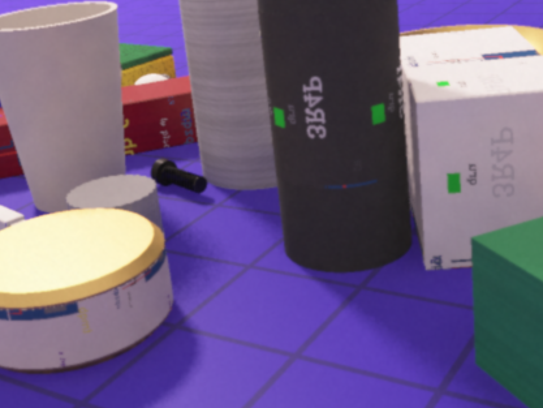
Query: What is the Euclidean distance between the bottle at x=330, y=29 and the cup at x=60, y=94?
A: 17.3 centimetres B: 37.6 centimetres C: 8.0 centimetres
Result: A
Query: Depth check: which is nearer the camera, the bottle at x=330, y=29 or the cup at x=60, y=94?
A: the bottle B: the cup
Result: A
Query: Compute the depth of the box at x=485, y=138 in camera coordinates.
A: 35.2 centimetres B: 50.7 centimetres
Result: A
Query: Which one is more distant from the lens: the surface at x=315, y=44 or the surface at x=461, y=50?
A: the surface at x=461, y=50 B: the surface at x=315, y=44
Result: A
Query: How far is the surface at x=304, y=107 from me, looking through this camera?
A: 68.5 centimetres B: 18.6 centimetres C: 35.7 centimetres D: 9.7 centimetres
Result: C
